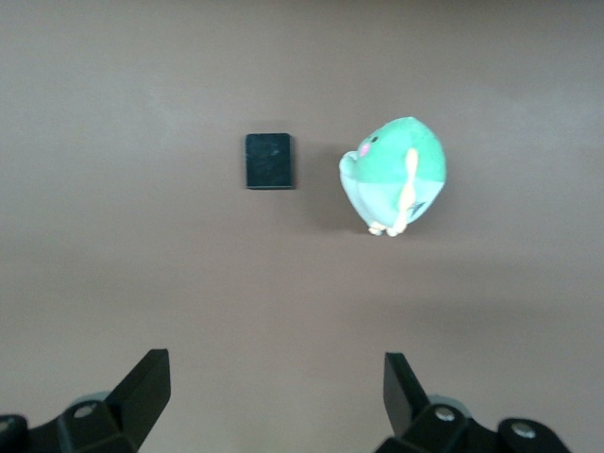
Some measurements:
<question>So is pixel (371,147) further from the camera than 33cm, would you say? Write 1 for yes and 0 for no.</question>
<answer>1</answer>
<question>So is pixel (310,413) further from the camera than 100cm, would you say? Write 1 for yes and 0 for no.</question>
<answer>0</answer>
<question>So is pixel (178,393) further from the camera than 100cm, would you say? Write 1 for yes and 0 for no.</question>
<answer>0</answer>
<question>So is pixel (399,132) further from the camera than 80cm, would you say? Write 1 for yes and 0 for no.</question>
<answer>0</answer>
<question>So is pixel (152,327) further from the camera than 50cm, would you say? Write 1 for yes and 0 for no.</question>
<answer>1</answer>
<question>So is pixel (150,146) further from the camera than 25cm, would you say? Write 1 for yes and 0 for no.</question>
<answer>1</answer>
